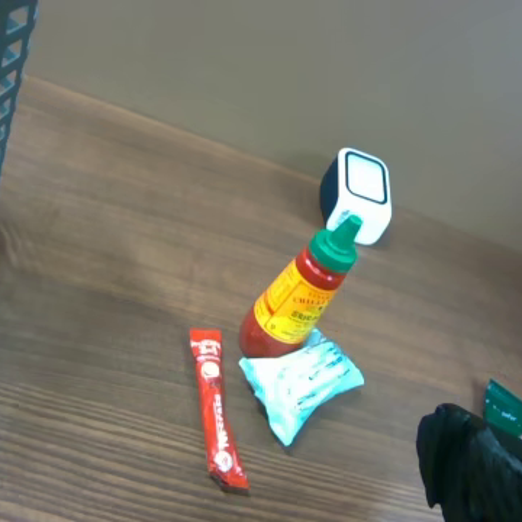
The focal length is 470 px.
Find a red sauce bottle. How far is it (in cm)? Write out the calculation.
Position in the image: (283, 316)
Edges: (281, 273), (328, 303)
Span in the image = sqrt((328 - 281)^2 + (303 - 273)^2) = 56 px
Real span ≈ 4.9 cm
Depth = focal length * real span / span in the image = 470 * 4.9 / 56 = 41.1 cm
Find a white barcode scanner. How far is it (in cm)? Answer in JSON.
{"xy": [354, 186], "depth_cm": 68.4}
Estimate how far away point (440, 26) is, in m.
0.64
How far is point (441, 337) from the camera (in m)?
0.62
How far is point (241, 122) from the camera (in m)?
0.75
